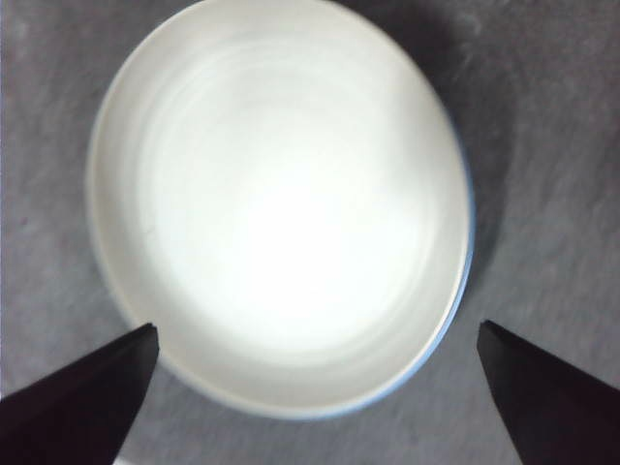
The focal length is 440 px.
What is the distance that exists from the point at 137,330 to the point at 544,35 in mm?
195

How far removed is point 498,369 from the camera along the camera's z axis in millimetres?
110

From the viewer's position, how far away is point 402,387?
9.30 inches

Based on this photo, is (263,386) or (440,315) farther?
(263,386)

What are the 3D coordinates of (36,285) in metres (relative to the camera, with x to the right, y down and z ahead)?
(-0.219, 0.042, 0.342)

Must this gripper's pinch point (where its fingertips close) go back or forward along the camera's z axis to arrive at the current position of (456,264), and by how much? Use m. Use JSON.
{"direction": "forward", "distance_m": 0.070}

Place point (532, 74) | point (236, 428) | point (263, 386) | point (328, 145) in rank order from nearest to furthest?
point (532, 74), point (328, 145), point (263, 386), point (236, 428)

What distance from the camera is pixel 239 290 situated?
0.856 ft

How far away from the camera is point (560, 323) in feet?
0.66

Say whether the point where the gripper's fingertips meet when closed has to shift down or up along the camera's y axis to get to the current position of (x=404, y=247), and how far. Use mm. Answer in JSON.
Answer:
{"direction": "up", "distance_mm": 21}

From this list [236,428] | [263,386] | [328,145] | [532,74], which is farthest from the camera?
[236,428]

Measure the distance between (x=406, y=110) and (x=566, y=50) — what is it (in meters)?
0.07

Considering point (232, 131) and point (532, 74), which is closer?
point (532, 74)

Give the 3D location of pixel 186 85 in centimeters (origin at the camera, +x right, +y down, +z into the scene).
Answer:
(-7.3, -8.1, 24.4)

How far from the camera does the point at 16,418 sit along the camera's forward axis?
0.247 ft

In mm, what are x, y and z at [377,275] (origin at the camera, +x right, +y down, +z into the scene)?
(31, 23, 227)

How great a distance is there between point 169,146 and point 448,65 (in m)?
0.16

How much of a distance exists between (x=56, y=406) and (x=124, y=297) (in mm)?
201

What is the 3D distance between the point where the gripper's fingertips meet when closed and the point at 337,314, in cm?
11.7

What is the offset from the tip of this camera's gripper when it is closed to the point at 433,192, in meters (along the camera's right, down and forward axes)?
(0.052, -0.048, 0.078)

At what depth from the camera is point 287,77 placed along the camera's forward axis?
228 mm

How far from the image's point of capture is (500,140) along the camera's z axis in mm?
200

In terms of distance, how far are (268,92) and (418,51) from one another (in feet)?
0.26

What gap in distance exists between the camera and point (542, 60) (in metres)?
0.19

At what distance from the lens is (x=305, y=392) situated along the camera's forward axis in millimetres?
239

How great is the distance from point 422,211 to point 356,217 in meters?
0.04

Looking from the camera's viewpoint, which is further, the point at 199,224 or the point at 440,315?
the point at 199,224
